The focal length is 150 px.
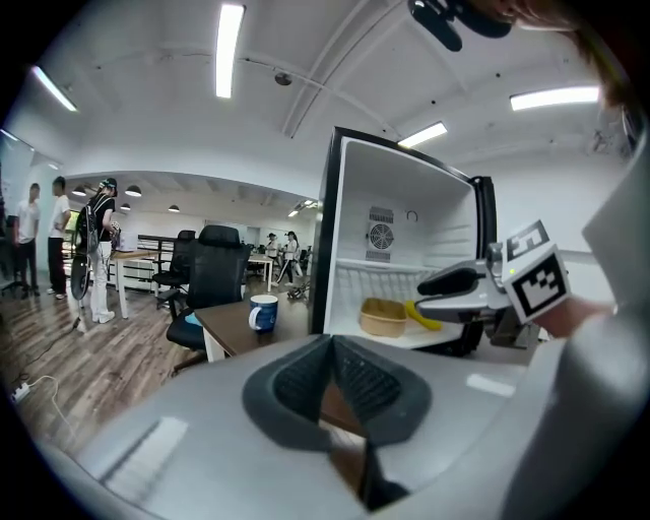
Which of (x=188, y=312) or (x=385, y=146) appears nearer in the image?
(x=385, y=146)

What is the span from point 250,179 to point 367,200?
9.069 feet

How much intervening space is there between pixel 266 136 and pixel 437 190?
3.36m

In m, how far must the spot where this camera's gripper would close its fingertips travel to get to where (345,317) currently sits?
0.35

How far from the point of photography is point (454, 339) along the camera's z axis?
312mm

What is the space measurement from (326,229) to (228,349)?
0.36m

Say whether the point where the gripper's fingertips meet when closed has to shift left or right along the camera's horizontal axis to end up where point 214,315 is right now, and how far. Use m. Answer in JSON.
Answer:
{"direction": "left", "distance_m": 0.383}

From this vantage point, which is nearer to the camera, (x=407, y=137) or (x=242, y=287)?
(x=242, y=287)

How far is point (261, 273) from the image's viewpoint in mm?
4023

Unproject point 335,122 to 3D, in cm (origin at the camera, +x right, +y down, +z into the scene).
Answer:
(15.2, -254.6, 228.2)

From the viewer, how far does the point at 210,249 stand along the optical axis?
3.500 ft

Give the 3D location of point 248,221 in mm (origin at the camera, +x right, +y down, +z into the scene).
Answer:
(-2246, -1070, 4013)

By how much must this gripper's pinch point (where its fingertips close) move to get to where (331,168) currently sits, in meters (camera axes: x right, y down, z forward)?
(-0.001, -0.217, 0.141)

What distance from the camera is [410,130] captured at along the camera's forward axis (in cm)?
201.5

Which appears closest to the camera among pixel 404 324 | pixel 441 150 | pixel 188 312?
pixel 404 324

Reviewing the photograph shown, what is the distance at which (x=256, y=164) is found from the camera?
241.9cm

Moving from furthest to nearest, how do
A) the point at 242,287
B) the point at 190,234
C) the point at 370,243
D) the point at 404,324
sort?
the point at 190,234, the point at 242,287, the point at 370,243, the point at 404,324

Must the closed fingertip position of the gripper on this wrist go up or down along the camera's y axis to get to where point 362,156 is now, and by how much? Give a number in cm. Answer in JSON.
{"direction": "up", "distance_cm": 27.7}

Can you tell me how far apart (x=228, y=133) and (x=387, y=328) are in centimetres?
356.5

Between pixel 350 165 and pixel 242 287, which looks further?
pixel 242 287

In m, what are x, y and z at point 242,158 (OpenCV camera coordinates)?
(-1.541, -1.824, 2.276)

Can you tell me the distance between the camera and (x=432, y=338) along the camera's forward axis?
0.31 m

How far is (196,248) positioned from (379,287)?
134.7cm

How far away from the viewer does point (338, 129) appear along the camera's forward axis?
24.9 centimetres

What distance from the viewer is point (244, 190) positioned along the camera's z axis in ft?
12.44

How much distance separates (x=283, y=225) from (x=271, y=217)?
17.07 inches

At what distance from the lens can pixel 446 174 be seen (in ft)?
0.95
